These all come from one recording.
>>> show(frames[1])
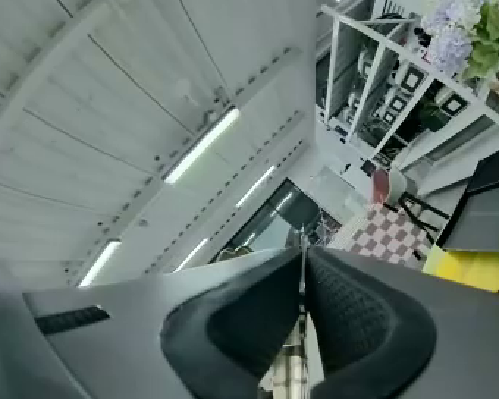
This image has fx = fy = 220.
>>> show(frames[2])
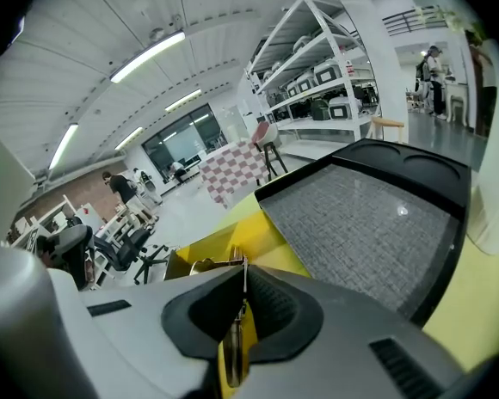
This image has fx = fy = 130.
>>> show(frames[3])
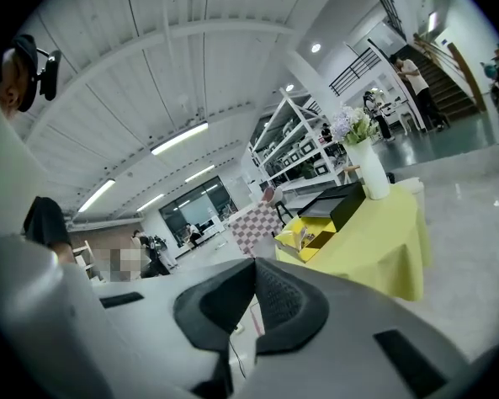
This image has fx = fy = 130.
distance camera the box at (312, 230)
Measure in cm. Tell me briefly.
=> It's roughly 52 cm from the lens.
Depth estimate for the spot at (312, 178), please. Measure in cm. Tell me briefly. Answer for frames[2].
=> Approximately 20 cm.
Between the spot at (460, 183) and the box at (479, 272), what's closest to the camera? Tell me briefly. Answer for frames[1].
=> Closer: the box at (479, 272)
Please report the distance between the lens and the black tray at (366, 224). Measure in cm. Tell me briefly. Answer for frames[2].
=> 10 cm.
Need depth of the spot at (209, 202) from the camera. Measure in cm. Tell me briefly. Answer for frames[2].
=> Approximately 262 cm.
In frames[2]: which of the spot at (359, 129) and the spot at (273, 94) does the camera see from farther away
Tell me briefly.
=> the spot at (273, 94)
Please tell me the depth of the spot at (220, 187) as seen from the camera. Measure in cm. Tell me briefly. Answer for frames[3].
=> It's roughly 593 cm from the lens.
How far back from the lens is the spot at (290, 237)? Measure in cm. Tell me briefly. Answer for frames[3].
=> 56 cm from the camera.
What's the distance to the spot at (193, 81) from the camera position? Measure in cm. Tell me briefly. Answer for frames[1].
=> Approximately 232 cm.
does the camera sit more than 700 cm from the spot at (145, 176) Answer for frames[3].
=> No.
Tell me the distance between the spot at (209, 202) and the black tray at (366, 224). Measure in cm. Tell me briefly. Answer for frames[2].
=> Close to 270 cm.
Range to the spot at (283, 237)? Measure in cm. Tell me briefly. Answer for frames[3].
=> Approximately 57 cm.
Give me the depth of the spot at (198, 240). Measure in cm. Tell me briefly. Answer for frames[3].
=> 557 cm, roughly.
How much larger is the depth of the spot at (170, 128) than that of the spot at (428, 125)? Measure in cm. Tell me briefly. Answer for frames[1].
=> The gap is 106 cm.
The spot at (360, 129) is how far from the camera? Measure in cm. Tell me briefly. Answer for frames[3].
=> I'd say 32 cm.
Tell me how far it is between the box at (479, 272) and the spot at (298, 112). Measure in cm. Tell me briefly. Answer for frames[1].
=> Just about 508 cm.
